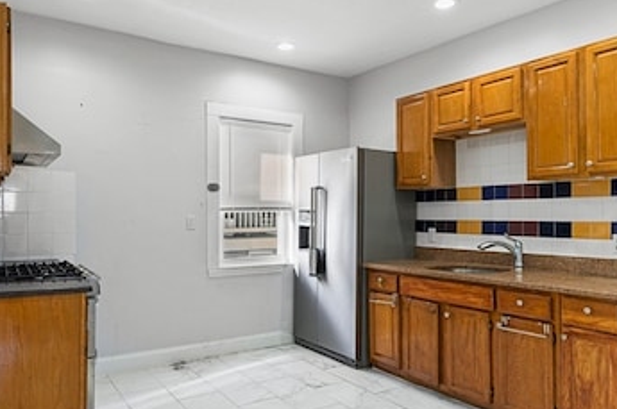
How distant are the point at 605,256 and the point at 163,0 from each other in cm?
335

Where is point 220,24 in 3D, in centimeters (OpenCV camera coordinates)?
(-67, -137, 392)

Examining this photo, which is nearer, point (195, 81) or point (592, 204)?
point (592, 204)

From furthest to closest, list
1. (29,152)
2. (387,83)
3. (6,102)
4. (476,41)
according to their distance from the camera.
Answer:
1. (387,83)
2. (476,41)
3. (29,152)
4. (6,102)

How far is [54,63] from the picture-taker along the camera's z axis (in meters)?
3.80

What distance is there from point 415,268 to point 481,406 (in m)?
1.03

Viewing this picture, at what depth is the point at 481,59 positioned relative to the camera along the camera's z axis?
4.04 m

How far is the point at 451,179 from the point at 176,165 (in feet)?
7.61

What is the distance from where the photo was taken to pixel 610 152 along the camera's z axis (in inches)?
117

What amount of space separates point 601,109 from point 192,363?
3.50 metres

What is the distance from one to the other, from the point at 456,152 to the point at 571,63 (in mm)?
1248

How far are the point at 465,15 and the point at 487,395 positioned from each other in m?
2.64

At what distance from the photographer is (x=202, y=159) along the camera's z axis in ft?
14.5

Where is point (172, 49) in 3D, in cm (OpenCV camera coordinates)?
(-116, -131, 434)

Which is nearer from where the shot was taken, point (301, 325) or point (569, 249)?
point (569, 249)

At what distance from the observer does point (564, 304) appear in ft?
9.19

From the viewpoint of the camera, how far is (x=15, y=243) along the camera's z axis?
355 centimetres

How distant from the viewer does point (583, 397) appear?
8.80 ft

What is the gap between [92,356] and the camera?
2816mm

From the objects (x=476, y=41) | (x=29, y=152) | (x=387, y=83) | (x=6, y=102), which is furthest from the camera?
(x=387, y=83)

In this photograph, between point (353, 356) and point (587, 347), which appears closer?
point (587, 347)

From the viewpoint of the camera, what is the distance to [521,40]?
3.74 metres

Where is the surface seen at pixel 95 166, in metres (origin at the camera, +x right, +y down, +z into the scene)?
(-1.66, -0.29, 3.93)
